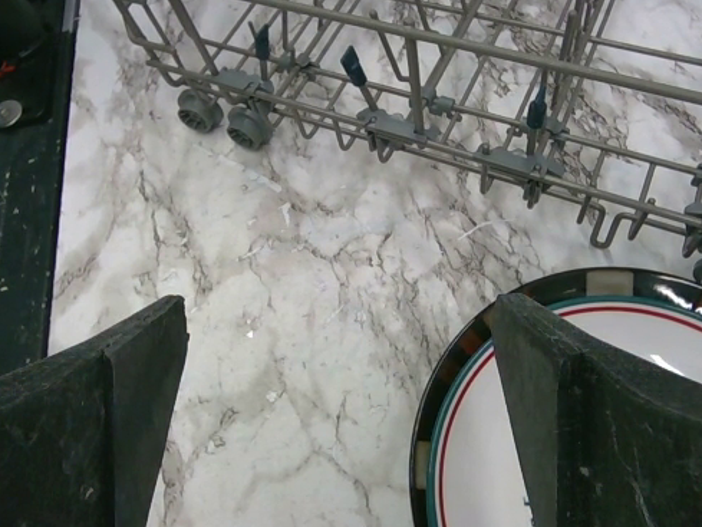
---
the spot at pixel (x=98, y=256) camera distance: 16.3 inches.
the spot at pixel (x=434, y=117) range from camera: 16.2 inches.
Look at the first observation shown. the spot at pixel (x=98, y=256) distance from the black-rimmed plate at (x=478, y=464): 11.8 inches.
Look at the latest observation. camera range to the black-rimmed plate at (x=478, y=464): 11.3 inches.
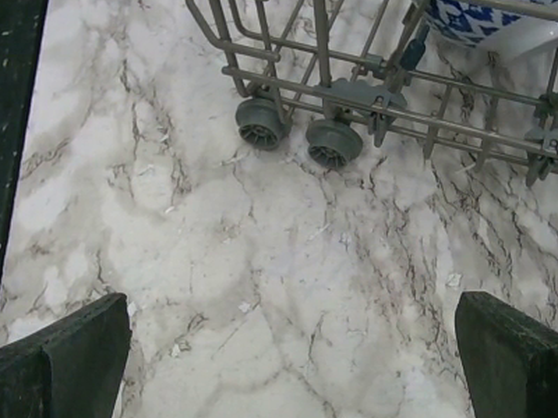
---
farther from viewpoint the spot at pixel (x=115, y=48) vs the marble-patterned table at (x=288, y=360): The spot at pixel (x=115, y=48).
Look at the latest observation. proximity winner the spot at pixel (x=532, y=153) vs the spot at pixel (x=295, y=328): The spot at pixel (x=532, y=153).
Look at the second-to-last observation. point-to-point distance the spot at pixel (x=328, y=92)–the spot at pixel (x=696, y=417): 16.2 inches.
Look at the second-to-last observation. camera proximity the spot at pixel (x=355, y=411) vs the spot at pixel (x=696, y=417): The spot at pixel (x=696, y=417).
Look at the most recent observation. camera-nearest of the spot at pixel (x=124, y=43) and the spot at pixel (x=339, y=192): The spot at pixel (x=339, y=192).
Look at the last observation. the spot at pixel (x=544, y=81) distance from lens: 14.4 inches.
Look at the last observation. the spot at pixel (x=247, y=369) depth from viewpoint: 12.0 inches.
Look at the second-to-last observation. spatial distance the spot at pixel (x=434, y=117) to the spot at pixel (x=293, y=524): 11.2 inches.
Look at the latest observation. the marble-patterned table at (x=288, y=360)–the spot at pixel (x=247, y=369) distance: 0.9 inches.
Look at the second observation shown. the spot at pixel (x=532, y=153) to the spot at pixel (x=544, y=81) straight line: 4.9 inches.
